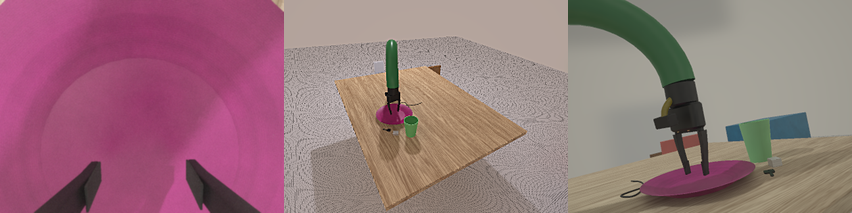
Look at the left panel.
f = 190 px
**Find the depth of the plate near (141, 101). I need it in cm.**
13

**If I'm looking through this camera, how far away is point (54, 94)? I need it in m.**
0.13

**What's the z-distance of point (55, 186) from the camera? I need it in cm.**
14

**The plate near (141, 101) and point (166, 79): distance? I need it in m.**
0.02

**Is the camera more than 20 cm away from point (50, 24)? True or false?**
False.

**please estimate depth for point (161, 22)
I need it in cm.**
12

